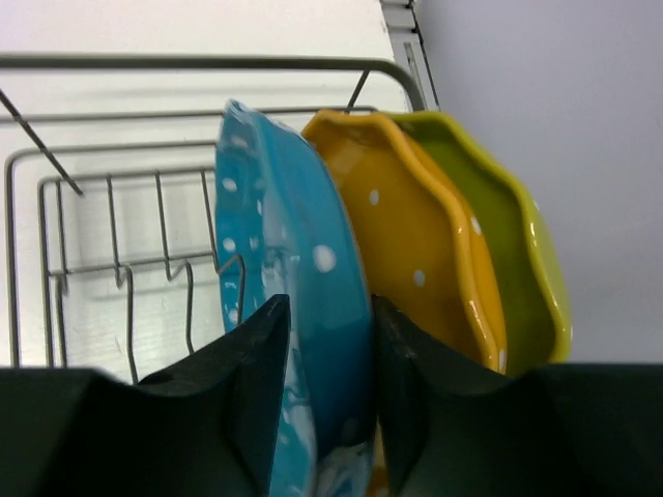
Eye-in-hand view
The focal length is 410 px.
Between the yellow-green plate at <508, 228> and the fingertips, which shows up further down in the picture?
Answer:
In the picture, the fingertips appear further down.
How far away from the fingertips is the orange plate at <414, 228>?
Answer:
About 4.1 centimeters straight-line.
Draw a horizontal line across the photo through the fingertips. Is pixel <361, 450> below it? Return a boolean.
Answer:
True.
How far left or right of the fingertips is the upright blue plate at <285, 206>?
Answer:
It's 1.3 centimeters to the left.
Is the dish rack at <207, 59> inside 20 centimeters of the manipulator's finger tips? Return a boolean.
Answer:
True
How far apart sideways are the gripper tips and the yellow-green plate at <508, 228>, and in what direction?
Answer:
Something like 6.4 centimeters to the right.
